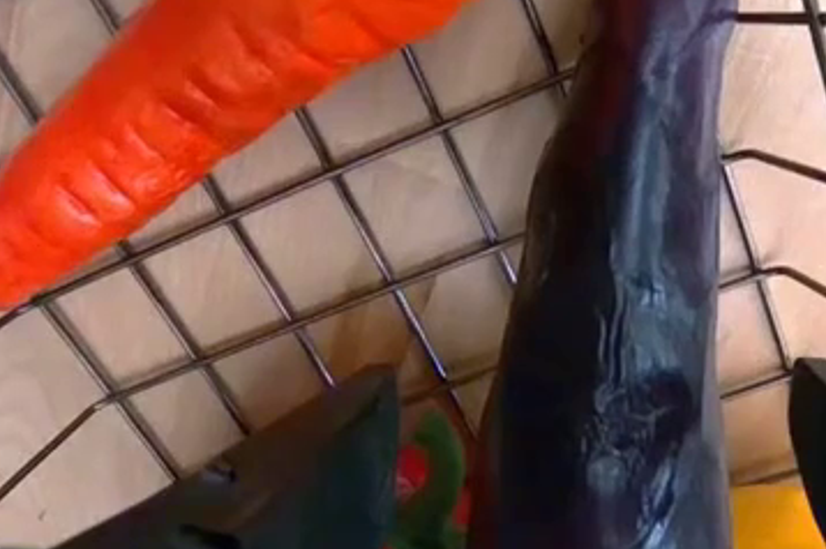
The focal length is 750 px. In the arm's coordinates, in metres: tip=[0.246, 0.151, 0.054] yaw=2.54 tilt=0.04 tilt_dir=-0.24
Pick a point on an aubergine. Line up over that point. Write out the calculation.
Aubergine: pixel (621, 321)
Going straight down, the gripper lands at: (590, 395)
Offset right in the picture: about 0.004 m
Offset up in the picture: about 0.010 m
Picture right, in the arm's axes = (cos(yaw), sin(yaw)) = (cos(2.54), sin(2.54)) = (-0.824, 0.566)
Picture up, in the arm's axes = (-sin(yaw), cos(yaw)) = (-0.566, -0.824)
Move = offset right * picture right + offset up * picture up = 0.004 * (-0.824, 0.566) + 0.010 * (-0.566, -0.824) = (-0.009, -0.006) m
Target = tip + move = (0.246, 0.151) + (-0.009, -0.006) = (0.237, 0.145) m
Distance to move = sqrt((-0.009)^2 + (-0.006)^2) = 0.011 m
Lined up to begin with (within 0.02 m)? 0.011 < 0.02, so yes
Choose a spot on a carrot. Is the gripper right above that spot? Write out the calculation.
Carrot: pixel (261, 31)
Going straight down, the gripper lands at: (590, 395)
Offset right in the picture: about -0.050 m
Offset up in the picture: about 0.050 m
Picture right, in the arm's axes = (cos(yaw), sin(yaw)) = (cos(2.54), sin(2.54)) = (-0.824, 0.566)
Picture up, in the arm's axes = (-sin(yaw), cos(yaw)) = (-0.566, -0.824)
Move = offset right * picture right + offset up * picture up = -0.050 * (-0.824, 0.566) + 0.050 * (-0.566, -0.824) = (0.013, -0.070) m
Target = tip + move = (0.246, 0.151) + (0.013, -0.070) = (0.259, 0.081) m
Distance to move = sqrt(0.013^2 + (-0.070)^2) = 0.071 m
Lined up (within 0.02 m)? 0.071 >= 0.02, so no
